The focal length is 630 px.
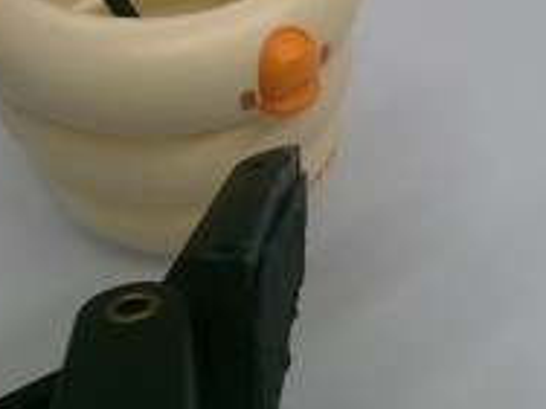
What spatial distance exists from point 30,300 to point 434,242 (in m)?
0.132

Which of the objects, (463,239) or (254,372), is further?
(463,239)

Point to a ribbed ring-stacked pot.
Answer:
(146, 18)

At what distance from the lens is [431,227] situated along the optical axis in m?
0.224

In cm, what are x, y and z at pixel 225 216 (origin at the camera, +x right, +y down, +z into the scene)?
(-0.6, 0.1, 8.4)

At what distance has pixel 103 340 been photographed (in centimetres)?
6.7

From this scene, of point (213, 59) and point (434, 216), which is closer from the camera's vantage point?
point (213, 59)

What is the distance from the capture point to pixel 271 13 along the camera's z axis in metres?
0.137

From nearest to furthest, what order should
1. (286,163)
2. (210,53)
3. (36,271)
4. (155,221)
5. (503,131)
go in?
(286,163), (210,53), (155,221), (36,271), (503,131)

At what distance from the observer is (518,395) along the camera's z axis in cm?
19.6

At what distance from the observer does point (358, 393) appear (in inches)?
7.82

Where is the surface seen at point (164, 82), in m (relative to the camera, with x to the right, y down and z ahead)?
(-0.023, -0.026, 0.138)

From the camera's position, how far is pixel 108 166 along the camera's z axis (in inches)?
6.49

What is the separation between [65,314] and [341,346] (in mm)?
86

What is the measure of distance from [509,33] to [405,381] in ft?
0.534

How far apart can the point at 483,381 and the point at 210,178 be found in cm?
10.9

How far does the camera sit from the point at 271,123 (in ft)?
0.536

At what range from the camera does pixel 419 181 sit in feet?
0.765
